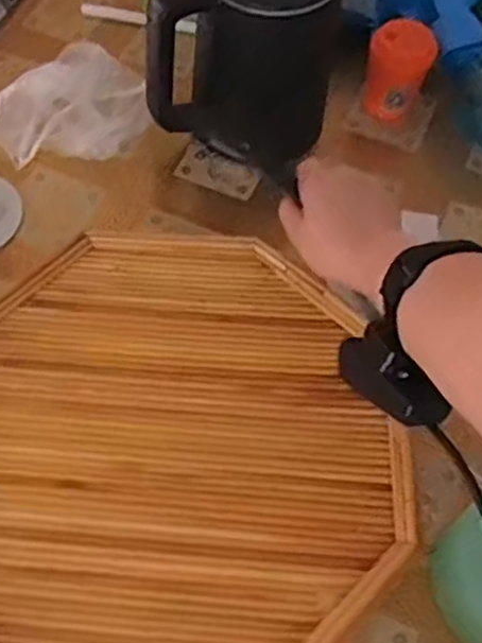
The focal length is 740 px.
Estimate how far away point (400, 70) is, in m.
0.68
